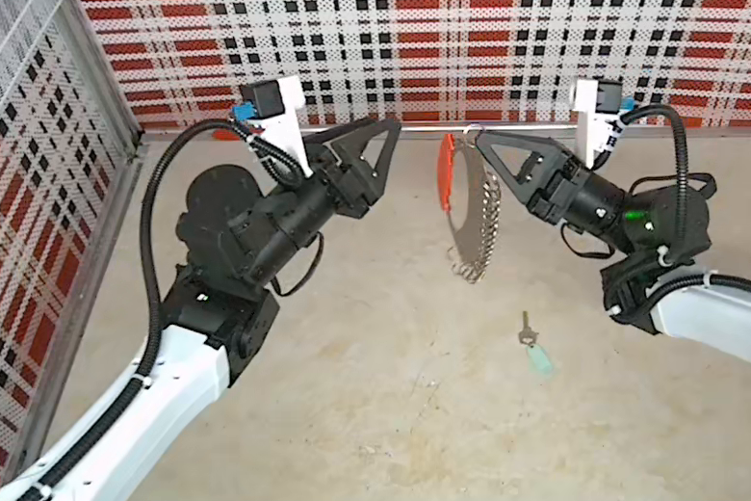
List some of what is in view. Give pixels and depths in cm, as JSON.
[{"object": "small key with teal tag", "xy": [528, 335], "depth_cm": 99.3}]
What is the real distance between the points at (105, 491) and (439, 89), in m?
0.912
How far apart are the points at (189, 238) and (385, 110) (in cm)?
77.1
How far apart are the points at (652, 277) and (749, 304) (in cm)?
11.2
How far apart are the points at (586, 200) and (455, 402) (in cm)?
36.9
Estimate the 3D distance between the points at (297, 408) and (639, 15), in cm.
78.6
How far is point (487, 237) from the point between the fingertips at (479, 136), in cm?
10.4
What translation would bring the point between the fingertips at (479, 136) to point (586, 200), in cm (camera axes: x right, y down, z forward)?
10.5, 6.4, -0.8
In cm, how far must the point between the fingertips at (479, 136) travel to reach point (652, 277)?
21.8
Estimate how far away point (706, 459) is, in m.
0.889
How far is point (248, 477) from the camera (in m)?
0.871
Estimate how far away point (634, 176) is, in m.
0.696
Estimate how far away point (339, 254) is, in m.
1.071
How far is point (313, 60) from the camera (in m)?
1.196
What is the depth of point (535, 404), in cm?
92.8
